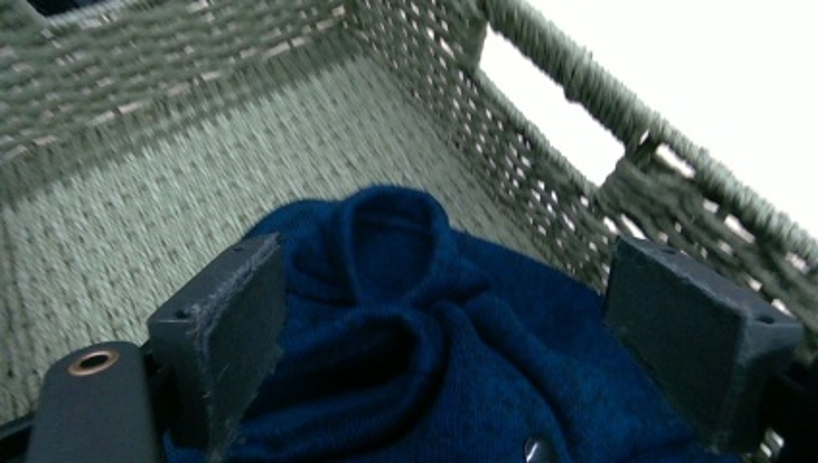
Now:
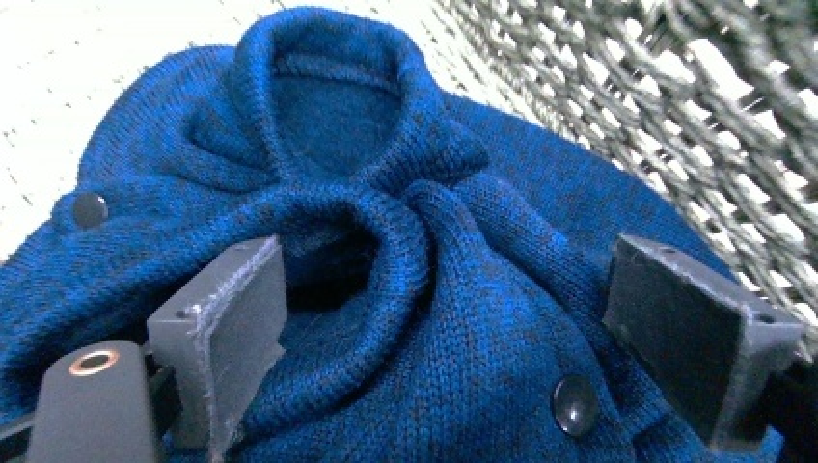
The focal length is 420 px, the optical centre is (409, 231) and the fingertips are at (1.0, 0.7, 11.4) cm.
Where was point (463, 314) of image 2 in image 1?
[461, 385]
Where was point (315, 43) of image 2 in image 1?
[378, 205]
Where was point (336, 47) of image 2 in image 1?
[391, 206]
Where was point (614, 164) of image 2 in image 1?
[587, 286]
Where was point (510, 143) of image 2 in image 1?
[510, 271]
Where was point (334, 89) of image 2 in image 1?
[389, 233]
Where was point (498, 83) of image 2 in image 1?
[506, 223]
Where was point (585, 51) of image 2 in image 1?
[560, 208]
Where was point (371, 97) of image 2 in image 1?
[413, 237]
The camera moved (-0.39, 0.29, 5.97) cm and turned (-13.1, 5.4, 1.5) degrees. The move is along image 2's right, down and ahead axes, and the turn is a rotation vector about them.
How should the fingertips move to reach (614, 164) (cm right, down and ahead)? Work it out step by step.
In image 1: (587, 286)
Lens distortion: small
With the camera's turn undone = (587, 286) rotated by (13.1, -5.4, -1.5) degrees = (542, 185)
Parallax in x = 542 − 614 = -72 px
Pixels from centre = 542 − 409 = 133 px
Depth = (focal length × move right − pixels from centre × move ahead) / parallax = (420 × (-0.39) − 133 × 5.97) / (-72) = (-163.8 − 794.01) / (-72) = -957.81 / (-72) = 13.3 cm
Right of the camera = (x − centre x) × depth / focal length = (614 − 409) × 13.3 / 420 = 6.5 cm
Down from the camera = (y − centre y) × depth / focal length = (164 − 231) × 13.3 / 420 = -2.1 cm
From the fingertips = (right, down, depth) − fingertips = (6.5, -2.1, 13.3) − (1.0, 0.7, 11.4) = (5.5, -2.8, 1.9) cm
Between the fingers? no
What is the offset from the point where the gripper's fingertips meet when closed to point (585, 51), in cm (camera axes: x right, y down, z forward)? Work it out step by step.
In image 1: (560, 208)
Lens distortion: small
With the camera's turn undone = (560, 208) rotated by (13.1, -5.4, -1.5) degrees = (520, 107)
Parallax in x = 520 − 585 = -65 px
Pixels from centre = 520 − 409 = 111 px
Depth = (focal length × move right − pixels from centre × move ahead) / parallax = (420 × (-0.39) − 111 × 5.97) / (-65) = (-163.8 − 662.67) / (-65) = -826.47 / (-65) = 12.7 cm
Right of the camera = (x − centre x) × depth / focal length = (585 − 409) × 12.7 / 420 = 5.3 cm
Down from the camera = (y − centre y) × depth / focal length = (51 − 231) × 12.7 / 420 = -5.4 cm
From the fingertips = (right, down, depth) − fingertips = (5.3, -5.4, 12.7) − (1.0, 0.7, 11.4) = (4.3, -6.1, 1.3) cm
Between the fingers? no
